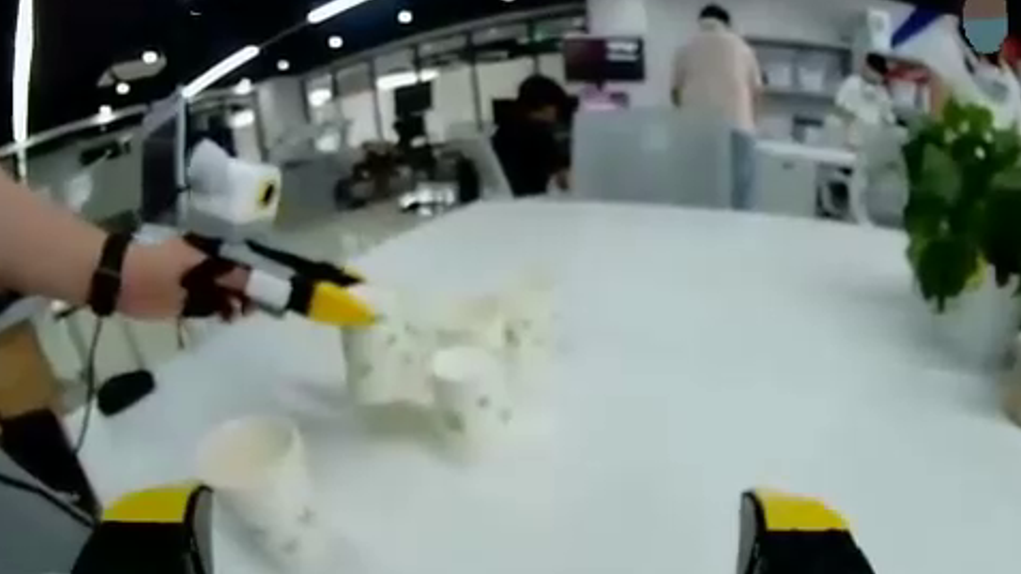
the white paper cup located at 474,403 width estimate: 5 centimeters
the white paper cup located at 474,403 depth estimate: 33 centimeters
